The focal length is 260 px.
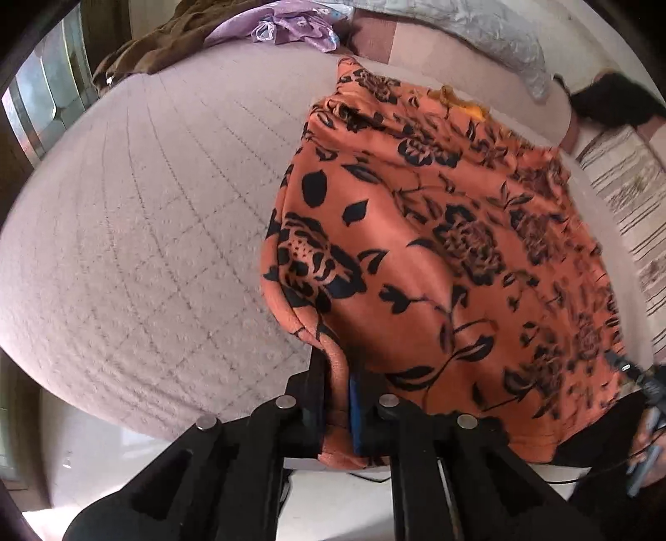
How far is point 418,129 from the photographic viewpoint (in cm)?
21.0

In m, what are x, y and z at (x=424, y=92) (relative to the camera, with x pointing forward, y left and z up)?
(0.305, -0.149, 0.312)

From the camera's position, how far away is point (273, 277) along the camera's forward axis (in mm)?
122

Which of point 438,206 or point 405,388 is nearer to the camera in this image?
point 405,388

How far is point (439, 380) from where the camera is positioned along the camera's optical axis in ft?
0.36

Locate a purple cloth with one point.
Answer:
(283, 25)

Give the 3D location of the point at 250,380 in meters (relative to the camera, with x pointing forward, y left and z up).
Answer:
(0.119, 0.042, -0.049)

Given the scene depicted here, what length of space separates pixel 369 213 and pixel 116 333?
0.17m

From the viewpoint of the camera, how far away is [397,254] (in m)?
0.14

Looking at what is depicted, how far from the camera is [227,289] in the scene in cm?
13.6

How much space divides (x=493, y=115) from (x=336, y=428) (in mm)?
643

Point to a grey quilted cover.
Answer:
(478,29)

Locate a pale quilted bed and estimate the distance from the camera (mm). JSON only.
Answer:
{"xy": [145, 249], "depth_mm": 135}

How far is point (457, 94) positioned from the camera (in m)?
0.40

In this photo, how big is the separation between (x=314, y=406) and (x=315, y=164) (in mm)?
150

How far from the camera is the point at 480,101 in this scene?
0.43m

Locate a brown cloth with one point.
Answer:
[166,45]

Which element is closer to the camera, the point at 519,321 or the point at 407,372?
the point at 407,372

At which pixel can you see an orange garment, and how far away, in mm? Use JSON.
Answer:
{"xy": [437, 249], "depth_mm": 142}

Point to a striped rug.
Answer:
[632,199]

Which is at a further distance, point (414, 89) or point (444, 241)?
point (414, 89)

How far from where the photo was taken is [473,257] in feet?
0.54

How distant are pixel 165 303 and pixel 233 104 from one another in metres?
0.24
